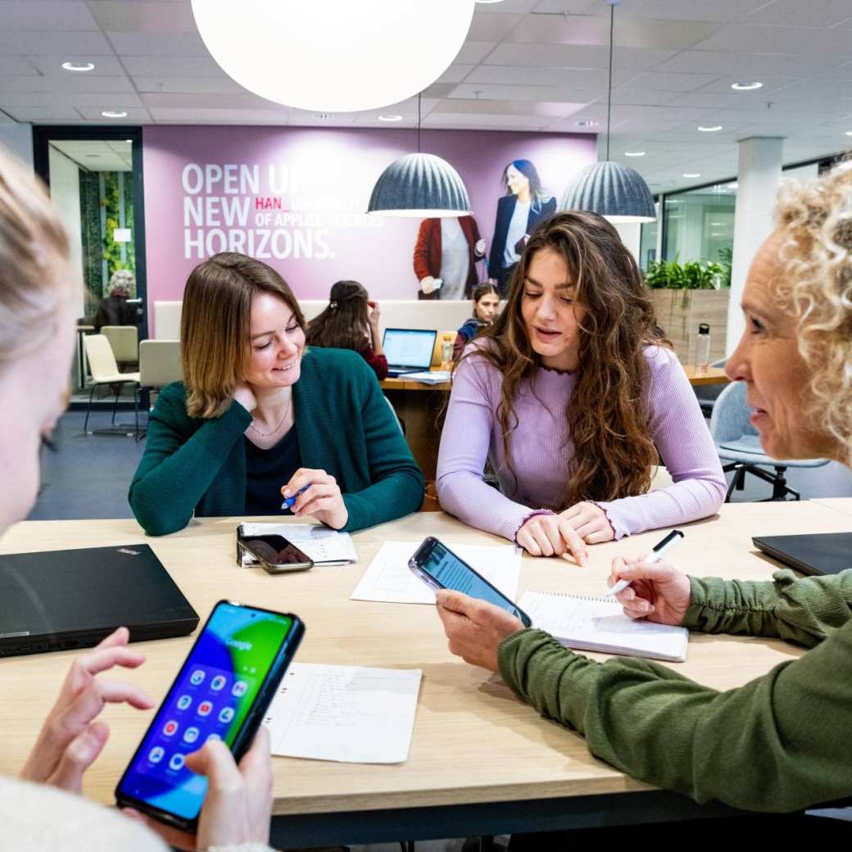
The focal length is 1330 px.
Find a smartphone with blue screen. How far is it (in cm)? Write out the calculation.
Position in the image: (210, 708)
Opposite edges: (144, 812), (272, 611)
Size in pixels = sqrt((272 - 144)**2 + (812 - 611)**2) = 238 px
Real size ~ 16.8 cm
Depth = focal length * real size / size in pixels = 1330 * 16.8 / 238 = 93.9 cm
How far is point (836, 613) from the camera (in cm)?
114.7
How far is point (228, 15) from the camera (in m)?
1.082
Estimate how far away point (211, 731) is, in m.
0.931
